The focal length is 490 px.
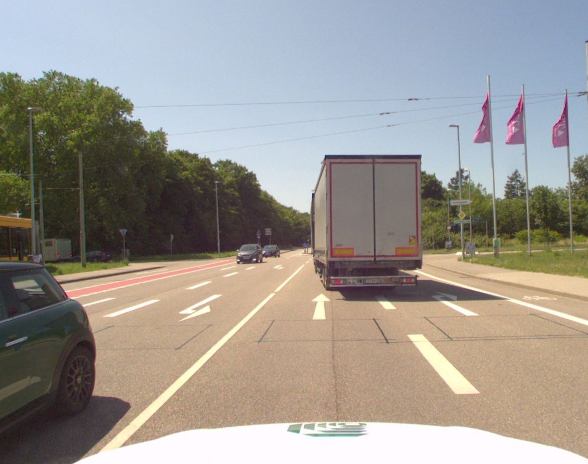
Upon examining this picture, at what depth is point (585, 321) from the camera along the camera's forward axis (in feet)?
27.3

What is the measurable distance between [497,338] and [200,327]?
5.13m

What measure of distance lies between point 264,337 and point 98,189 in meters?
56.5

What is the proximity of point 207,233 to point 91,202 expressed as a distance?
2086 centimetres

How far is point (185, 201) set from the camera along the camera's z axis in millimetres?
69120

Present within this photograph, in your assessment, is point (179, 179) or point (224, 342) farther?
point (179, 179)

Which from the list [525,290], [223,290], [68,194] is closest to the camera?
[525,290]

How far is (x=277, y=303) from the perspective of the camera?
12054mm

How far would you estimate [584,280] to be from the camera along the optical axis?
1472cm

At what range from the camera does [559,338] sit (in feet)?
22.9

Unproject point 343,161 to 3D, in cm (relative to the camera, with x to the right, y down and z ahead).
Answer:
(127, -178, 1239)

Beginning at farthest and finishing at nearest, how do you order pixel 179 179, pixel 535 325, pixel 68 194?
1. pixel 179 179
2. pixel 68 194
3. pixel 535 325

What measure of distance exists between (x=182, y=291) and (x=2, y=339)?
40.0ft

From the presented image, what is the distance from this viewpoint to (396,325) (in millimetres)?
8576

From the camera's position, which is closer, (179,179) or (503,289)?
(503,289)

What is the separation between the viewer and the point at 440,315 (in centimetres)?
940

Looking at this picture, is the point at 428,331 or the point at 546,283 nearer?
the point at 428,331

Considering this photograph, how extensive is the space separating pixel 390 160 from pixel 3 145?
56.6 metres

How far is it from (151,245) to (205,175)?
60.1 feet

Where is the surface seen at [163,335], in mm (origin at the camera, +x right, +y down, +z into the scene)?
(-2142, 1697, 8195)

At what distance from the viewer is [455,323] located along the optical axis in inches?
334

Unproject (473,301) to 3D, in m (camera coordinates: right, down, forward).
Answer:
(4.38, 1.66, 11.63)

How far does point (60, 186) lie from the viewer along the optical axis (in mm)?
54795
